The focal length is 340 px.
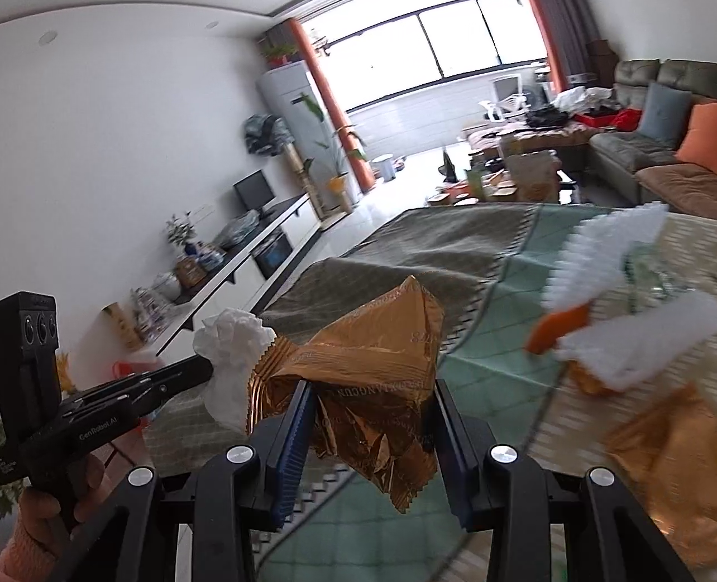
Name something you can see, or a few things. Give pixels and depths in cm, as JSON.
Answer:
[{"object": "gold wrapper", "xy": [369, 365], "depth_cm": 10.9}]

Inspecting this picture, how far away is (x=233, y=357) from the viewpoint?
19.7cm

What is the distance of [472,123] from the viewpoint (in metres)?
4.143

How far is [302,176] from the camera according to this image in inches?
125.17

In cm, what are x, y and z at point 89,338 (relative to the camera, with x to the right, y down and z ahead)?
(-142.5, 23.7, 138.6)

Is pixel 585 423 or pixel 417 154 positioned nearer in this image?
pixel 585 423

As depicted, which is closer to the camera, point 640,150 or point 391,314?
point 391,314

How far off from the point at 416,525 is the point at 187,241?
90.16 inches

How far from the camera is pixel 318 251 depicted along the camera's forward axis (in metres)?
2.830

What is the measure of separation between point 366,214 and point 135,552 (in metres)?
3.238

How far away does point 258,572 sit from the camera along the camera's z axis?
0.144 metres

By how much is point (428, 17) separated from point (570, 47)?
2.234 meters

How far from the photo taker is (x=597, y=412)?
147mm

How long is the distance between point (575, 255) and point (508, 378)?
0.284 feet

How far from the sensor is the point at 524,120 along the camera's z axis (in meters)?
2.438

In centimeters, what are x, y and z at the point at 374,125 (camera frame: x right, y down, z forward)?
(21.6, -240.0, 457.7)

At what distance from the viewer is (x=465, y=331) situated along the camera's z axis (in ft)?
0.837

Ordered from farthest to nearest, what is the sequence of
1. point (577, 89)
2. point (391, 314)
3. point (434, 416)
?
point (577, 89) > point (391, 314) > point (434, 416)
